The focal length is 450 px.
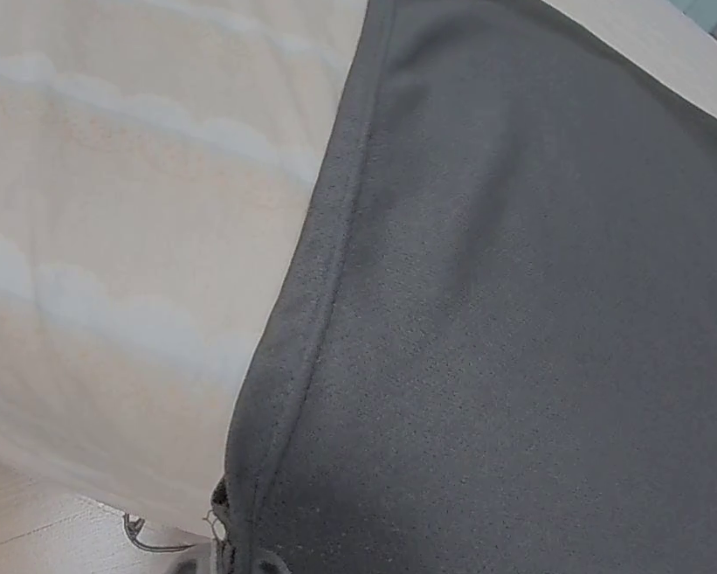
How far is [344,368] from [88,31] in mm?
172

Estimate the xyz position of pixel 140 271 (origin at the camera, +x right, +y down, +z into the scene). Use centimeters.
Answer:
(-6.3, -0.5, 12.1)

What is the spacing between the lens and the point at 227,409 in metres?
0.123

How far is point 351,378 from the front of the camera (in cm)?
13.1

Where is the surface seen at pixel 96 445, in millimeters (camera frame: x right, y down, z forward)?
(-93, 58, 139)

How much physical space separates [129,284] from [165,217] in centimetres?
2.5

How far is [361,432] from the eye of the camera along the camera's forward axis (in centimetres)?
12.7

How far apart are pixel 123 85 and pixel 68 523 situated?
460mm

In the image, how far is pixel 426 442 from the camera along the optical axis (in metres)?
0.135

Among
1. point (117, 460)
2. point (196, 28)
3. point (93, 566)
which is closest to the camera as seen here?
point (117, 460)

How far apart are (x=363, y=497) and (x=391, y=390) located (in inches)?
1.27

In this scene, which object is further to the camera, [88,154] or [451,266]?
[451,266]

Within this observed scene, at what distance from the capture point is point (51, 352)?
110 millimetres

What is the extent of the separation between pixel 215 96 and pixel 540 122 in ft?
0.527

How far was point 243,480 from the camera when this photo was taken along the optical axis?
105 mm

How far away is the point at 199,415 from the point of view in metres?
0.121

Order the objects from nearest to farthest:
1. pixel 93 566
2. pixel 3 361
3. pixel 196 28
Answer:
pixel 3 361 < pixel 196 28 < pixel 93 566

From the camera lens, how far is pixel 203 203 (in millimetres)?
139

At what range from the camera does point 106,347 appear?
0.113 metres

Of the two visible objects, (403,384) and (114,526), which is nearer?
(403,384)

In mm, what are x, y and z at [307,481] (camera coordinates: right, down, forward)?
(-12, 52, 116)

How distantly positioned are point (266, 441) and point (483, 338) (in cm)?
8.6

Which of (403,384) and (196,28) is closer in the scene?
(403,384)
